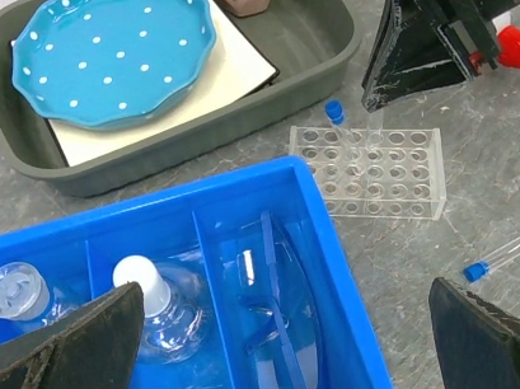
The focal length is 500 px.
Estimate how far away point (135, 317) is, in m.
0.143
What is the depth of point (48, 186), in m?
0.478
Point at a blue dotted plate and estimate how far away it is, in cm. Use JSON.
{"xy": [113, 51], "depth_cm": 48.6}
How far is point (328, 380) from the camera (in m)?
0.366
